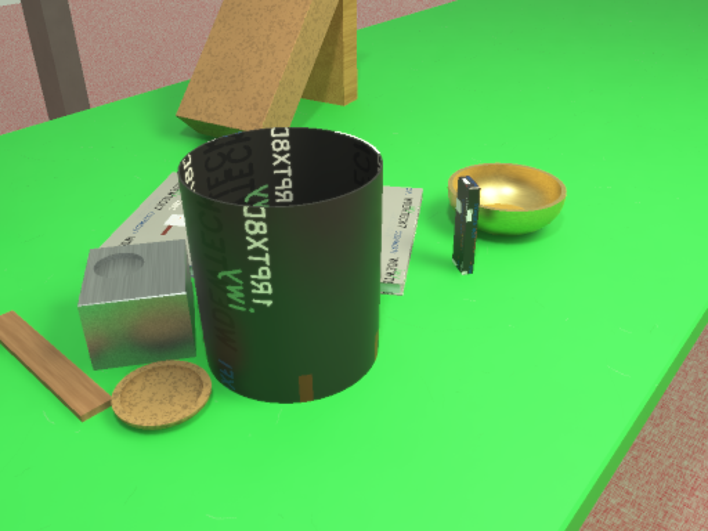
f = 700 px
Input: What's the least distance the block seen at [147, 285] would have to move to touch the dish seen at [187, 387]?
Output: 0.011 metres
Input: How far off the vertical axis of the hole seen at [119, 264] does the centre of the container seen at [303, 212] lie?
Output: 0.110 metres
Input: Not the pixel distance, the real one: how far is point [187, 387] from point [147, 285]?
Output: 0.065 metres
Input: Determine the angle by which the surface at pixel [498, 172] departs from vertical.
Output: 9°
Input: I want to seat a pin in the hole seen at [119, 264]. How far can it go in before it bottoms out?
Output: 0.004 metres
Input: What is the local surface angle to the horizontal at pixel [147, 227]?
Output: 0°
